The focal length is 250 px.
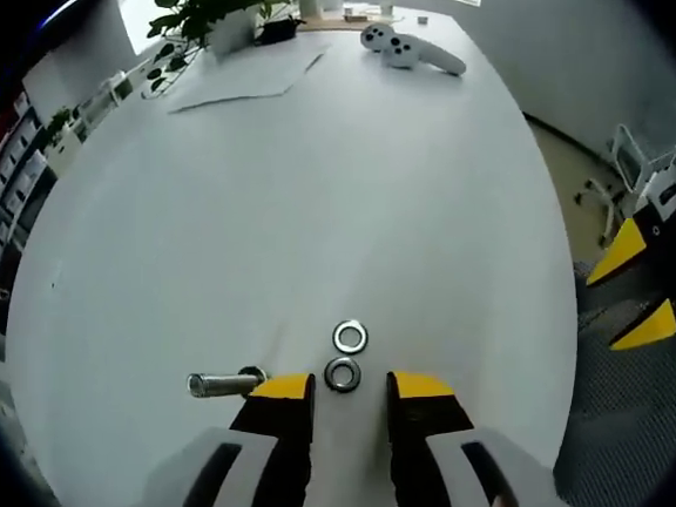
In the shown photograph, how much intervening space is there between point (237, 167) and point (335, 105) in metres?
0.126

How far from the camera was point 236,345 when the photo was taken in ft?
0.434

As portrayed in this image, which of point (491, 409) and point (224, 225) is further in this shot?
point (224, 225)

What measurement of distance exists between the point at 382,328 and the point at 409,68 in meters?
0.371

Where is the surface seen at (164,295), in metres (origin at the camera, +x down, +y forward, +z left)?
(0.029, 0.151, 0.130)

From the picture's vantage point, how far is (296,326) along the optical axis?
0.445ft

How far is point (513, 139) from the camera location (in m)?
0.204

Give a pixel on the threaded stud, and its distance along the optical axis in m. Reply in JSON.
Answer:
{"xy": [224, 385], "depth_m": 0.085}

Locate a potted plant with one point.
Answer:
(220,5)

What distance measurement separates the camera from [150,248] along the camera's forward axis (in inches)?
6.78

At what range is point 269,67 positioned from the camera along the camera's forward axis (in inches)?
12.99

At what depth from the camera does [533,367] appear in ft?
0.353

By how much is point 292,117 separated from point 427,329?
0.770 feet

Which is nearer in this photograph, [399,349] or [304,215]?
[399,349]

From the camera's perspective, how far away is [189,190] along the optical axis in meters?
0.197

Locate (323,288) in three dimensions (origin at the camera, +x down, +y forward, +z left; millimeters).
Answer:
(20, 145, 9)

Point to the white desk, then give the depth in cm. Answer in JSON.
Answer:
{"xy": [309, 191], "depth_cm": 18.0}

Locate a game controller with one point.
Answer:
(407, 48)

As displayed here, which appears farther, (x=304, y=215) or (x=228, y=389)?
(x=304, y=215)

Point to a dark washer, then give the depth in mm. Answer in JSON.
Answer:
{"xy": [343, 374], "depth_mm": 121}

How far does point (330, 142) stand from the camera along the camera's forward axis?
0.676 feet

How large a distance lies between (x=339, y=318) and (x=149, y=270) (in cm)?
16.1
